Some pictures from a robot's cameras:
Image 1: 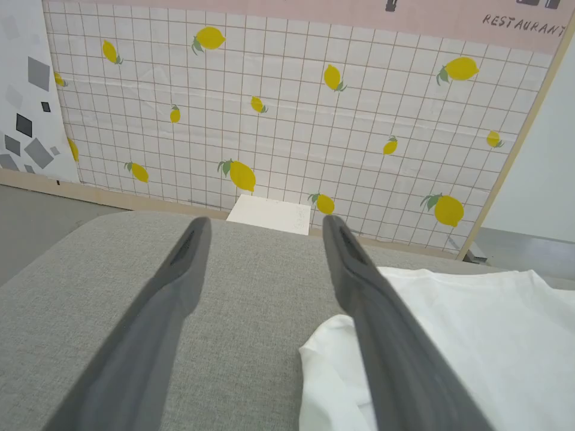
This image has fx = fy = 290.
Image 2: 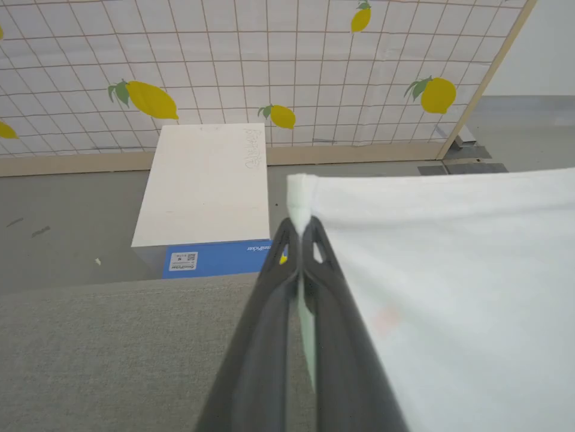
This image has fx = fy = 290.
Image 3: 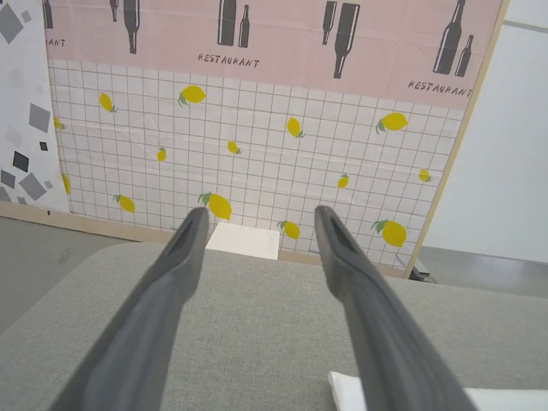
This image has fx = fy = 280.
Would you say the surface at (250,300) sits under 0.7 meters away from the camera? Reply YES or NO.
YES
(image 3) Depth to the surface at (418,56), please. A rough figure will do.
0.77 meters
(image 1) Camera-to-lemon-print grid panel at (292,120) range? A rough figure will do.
0.79 meters
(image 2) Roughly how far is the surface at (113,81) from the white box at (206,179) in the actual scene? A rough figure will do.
0.25 meters
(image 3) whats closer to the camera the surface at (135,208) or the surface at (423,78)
the surface at (423,78)
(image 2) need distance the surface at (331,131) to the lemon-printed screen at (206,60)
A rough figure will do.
0.31 meters
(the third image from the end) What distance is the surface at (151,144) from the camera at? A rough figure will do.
0.86 meters
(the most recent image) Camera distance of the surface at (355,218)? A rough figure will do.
0.96 meters
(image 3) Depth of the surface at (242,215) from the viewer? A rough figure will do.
0.98 meters
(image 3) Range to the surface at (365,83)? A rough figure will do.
0.80 meters
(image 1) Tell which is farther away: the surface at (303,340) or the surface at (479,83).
the surface at (479,83)
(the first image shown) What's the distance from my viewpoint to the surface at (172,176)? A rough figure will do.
0.91 meters
